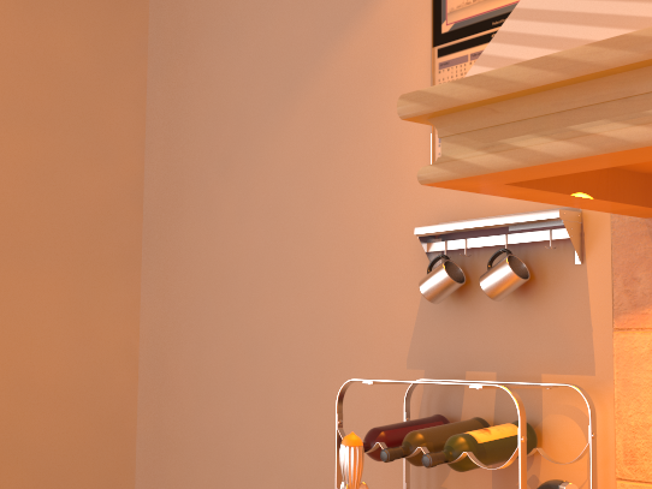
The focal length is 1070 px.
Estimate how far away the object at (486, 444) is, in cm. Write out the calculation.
Edge pixels: (422, 461), (536, 436)
True size: about 22.8 cm
Size in the image = sqrt((536 - 422)^2 + (461 - 436)^2) = 117 px
Depth = focal length * true size / size in the image = 1070 * 22.8 / 117 = 208.5 cm
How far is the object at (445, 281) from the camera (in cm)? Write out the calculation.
Edge pixels: (421, 294), (458, 265)
True size: about 10.2 cm
Size in the image = sqrt((458 - 421)^2 + (294 - 265)^2) = 47 px
Depth = focal length * true size / size in the image = 1070 * 10.2 / 47 = 232.2 cm
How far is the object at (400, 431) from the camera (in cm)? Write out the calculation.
Edge pixels: (367, 454), (441, 415)
True size: about 17.9 cm
Size in the image = sqrt((441 - 367)^2 + (454 - 415)^2) = 84 px
Depth = focal length * true size / size in the image = 1070 * 17.9 / 84 = 228.0 cm
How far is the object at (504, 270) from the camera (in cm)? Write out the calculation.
Edge pixels: (484, 292), (520, 259)
True size: about 10.0 cm
Size in the image = sqrt((520 - 484)^2 + (292 - 259)^2) = 49 px
Depth = focal length * true size / size in the image = 1070 * 10.0 / 49 = 218.4 cm
